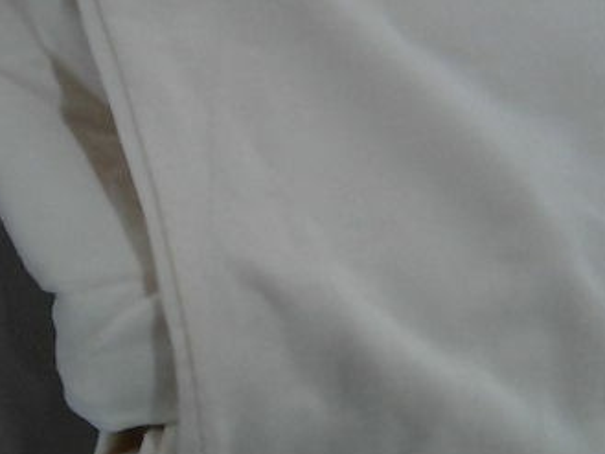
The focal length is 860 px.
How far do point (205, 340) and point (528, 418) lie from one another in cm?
8.0

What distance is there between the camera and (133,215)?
0.18 m

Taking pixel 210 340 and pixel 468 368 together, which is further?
pixel 468 368

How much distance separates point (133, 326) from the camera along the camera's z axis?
176 mm

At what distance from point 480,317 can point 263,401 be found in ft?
0.19

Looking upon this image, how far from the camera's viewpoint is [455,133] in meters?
0.20

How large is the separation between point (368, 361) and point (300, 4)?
0.274 ft

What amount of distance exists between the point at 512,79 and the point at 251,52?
0.07 m

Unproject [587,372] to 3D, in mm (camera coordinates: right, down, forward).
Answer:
(69, 35, 209)

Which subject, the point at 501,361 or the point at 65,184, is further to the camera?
the point at 501,361

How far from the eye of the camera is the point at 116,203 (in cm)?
18.2

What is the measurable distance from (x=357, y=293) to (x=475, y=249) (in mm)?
32

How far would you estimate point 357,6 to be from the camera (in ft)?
0.67

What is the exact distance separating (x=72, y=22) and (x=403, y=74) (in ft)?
0.25

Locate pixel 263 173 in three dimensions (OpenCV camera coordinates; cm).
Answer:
(-0.9, -1.2, 19.5)

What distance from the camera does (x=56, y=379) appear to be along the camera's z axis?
0.18 m

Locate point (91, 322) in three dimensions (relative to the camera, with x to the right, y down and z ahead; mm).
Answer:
(-44, 20, 175)

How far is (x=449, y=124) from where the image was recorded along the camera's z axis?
20.4 cm

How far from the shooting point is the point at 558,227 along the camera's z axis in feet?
0.68

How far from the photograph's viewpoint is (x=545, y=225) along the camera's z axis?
20.7cm

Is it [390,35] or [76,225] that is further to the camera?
[390,35]
